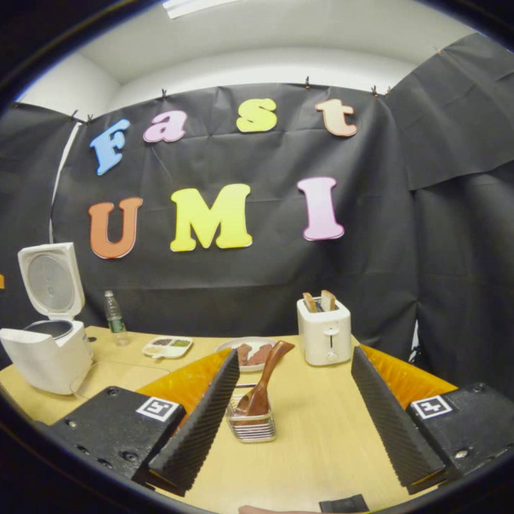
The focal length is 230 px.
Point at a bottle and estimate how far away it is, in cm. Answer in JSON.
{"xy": [111, 308], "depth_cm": 62.3}
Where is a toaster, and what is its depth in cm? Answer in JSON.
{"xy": [324, 327], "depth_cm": 55.5}
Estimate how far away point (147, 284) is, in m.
0.918
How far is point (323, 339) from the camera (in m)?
0.557
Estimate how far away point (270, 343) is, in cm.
72.6
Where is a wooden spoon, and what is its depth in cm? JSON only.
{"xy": [254, 402], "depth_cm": 31.1}
